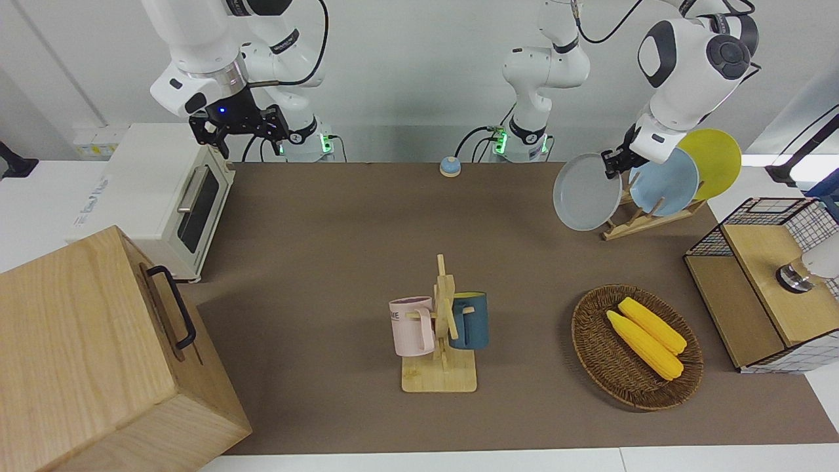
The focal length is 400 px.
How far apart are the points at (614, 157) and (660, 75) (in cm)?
19.0
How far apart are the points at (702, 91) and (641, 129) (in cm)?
11.3
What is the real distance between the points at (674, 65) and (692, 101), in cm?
6.6
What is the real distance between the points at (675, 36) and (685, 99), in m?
0.105
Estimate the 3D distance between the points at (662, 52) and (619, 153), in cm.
21.3
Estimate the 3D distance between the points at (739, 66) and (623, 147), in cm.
23.7
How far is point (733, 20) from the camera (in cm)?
65.9
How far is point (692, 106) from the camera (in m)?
0.643
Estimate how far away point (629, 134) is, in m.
0.788
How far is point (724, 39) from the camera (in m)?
0.596
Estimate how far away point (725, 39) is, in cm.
59.6
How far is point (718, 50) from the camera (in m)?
0.592
